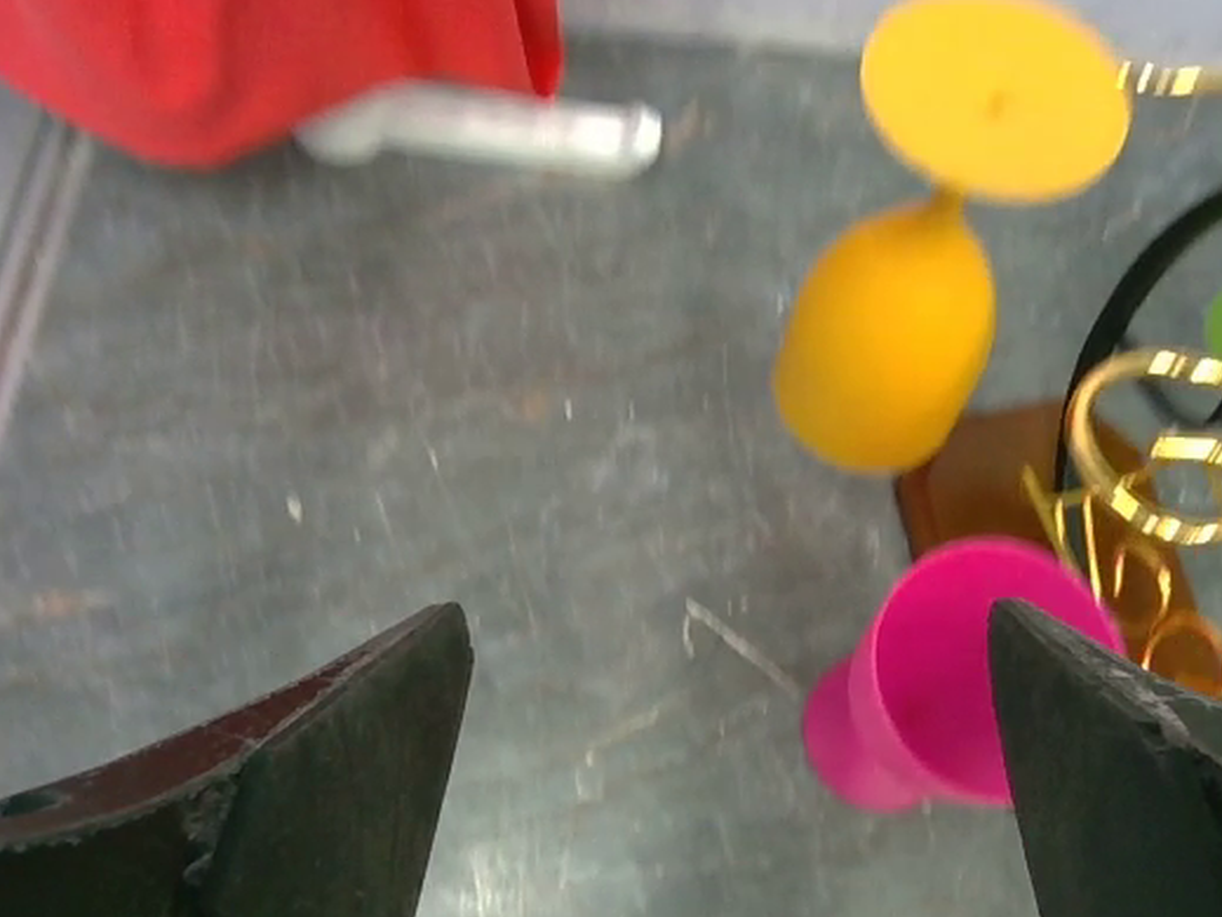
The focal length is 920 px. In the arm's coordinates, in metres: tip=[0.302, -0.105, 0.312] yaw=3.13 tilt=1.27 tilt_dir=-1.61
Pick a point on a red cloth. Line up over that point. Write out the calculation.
Red cloth: pixel (189, 50)
Going straight down, the gripper lands at: (669, 787)
Gap right in the picture ≈ -0.216 m
Gap up in the picture ≈ 0.292 m
Picture right, in the arm's axes = (cos(yaw), sin(yaw)) = (cos(3.13), sin(3.13)) = (-1.000, 0.012)
Picture up, in the arm's axes = (-sin(yaw), cos(yaw)) = (-0.012, -1.000)
Move = gap right × picture right + gap up × picture up = -0.216 × (-1.000, 0.012) + 0.292 × (-0.012, -1.000) = (0.212, -0.295) m
New position = tip + move = (0.302, -0.105) + (0.212, -0.295) = (0.514, -0.400) m
Length of the move = √(0.212² + (-0.295)²) = 0.363 m
Lined up to begin with (within 0.02 m)? 0.363 ≥ 0.02, so no
